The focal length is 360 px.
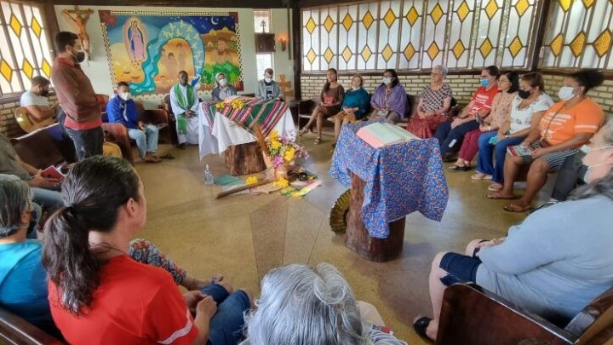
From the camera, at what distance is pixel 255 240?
2.92 meters

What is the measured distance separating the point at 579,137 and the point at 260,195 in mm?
2908

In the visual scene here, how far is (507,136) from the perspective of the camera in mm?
4078

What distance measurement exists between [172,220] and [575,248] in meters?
2.96

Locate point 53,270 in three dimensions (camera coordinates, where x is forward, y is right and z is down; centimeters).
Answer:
(89, -67, 26)

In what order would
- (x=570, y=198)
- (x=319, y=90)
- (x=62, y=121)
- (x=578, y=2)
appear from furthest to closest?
(x=319, y=90) → (x=578, y=2) → (x=62, y=121) → (x=570, y=198)

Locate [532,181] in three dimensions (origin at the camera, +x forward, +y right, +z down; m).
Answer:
(3.53, 2.04, 0.09)

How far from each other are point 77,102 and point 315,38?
6135 mm

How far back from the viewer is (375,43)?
7610 millimetres

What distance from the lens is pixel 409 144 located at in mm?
2413

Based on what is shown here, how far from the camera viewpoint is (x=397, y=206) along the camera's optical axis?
248 cm

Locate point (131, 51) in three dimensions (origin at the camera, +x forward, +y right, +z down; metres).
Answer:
(6.55, -3.26, -2.23)

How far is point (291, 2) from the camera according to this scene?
7.92 metres

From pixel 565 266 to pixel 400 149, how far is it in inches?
46.8

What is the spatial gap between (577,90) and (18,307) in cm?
411

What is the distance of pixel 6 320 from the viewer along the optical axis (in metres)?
1.03

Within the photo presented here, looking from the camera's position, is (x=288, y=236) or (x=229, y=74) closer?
(x=288, y=236)

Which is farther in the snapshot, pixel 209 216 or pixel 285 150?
pixel 285 150

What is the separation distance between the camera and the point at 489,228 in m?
3.18

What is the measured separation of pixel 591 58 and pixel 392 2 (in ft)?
11.5

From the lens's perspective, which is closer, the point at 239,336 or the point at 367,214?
the point at 239,336

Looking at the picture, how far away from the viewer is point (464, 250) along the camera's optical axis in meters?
2.82

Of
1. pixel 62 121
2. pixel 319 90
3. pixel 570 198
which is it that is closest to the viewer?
pixel 570 198
